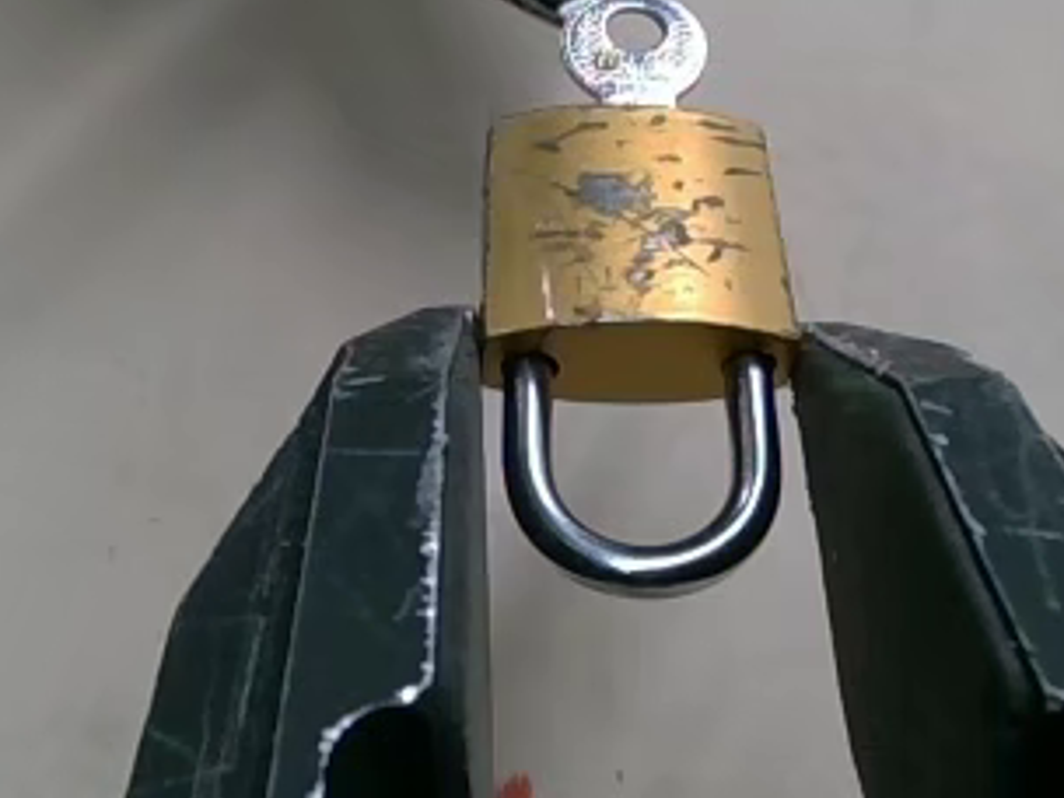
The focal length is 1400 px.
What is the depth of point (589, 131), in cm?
11.0
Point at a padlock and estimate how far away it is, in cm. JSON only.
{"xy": [638, 267], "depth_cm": 10.3}
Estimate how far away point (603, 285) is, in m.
0.102
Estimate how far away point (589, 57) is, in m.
0.122
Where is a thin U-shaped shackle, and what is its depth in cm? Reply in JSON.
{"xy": [631, 572], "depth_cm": 9.7}
